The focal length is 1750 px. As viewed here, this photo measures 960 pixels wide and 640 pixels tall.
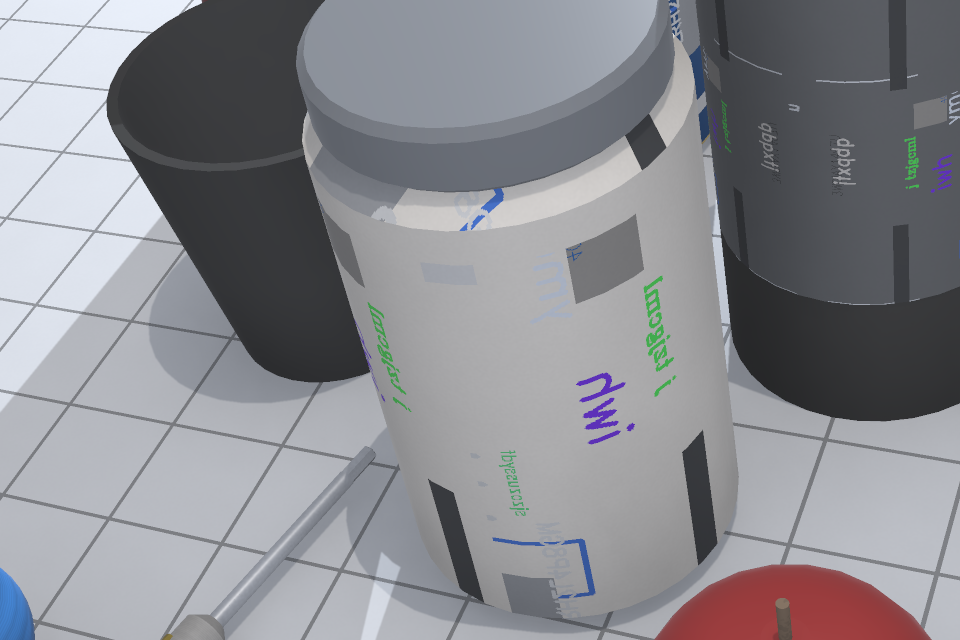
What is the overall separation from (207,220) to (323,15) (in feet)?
0.329

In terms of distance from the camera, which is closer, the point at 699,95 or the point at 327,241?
the point at 327,241

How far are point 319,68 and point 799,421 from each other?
17.1cm

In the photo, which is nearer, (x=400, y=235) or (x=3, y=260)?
(x=400, y=235)

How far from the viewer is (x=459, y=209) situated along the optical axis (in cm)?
32.4

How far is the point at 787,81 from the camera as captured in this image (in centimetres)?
37.5

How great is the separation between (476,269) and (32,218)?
0.897ft

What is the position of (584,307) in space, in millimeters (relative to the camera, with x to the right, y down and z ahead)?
(20, -2, 339)

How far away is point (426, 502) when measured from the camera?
39.8 cm

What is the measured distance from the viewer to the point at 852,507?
0.419 meters

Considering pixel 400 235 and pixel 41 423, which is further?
pixel 41 423

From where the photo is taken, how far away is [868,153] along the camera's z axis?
38.0 centimetres

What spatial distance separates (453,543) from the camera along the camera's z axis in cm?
40.0

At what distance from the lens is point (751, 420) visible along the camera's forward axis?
17.51 inches

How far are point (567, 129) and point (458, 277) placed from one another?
0.121 feet

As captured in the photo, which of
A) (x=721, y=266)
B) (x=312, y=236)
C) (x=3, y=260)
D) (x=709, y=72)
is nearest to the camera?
(x=709, y=72)

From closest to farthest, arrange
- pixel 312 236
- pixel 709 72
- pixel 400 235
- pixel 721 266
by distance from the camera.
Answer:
pixel 400 235 → pixel 709 72 → pixel 312 236 → pixel 721 266

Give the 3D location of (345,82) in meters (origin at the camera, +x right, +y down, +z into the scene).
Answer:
(-0.025, -0.045, 0.330)

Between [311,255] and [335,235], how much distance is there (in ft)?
0.301

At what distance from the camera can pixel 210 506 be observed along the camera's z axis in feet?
1.496

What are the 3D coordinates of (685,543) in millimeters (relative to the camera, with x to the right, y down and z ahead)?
(47, 51, 398)

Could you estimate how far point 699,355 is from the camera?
372 mm

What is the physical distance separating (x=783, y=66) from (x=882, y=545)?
4.58 inches
